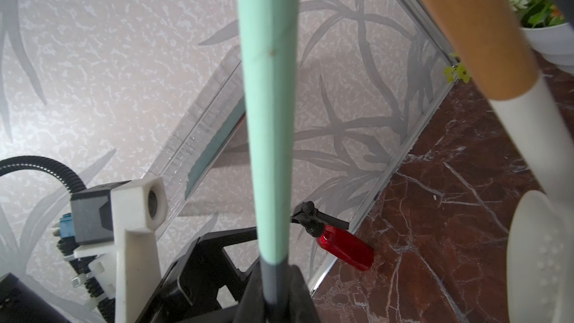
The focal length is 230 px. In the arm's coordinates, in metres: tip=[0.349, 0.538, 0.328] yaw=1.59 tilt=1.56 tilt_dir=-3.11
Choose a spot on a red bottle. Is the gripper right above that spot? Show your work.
Red bottle: pixel (343, 251)
Going straight down, the gripper lands: below the image
Gap right in the image: about -0.122 m
Gap up in the image: about 0.209 m
Image right, in the arm's axes = (cos(yaw), sin(yaw)) = (cos(1.59), sin(1.59)) = (-0.019, 1.000)
Image up, in the arm's axes = (-sin(yaw), cos(yaw)) = (-1.000, -0.019)
Move = gap right * image right + gap up * image up = -0.122 * (-0.019, 1.000) + 0.209 * (-1.000, -0.019) = (-0.207, -0.126) m
Target = tip + move = (0.349, 0.538) + (-0.207, -0.126) = (0.142, 0.412) m
Distance to move = sqrt((-0.207)^2 + (-0.126)^2) = 0.242 m
Lined up (within 0.02 m)? 0.242 >= 0.02, so no
